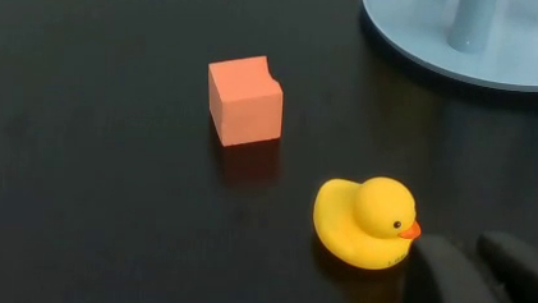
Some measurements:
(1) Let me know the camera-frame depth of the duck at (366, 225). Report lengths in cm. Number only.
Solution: 38.9
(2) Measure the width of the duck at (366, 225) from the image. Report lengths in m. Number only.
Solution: 0.051
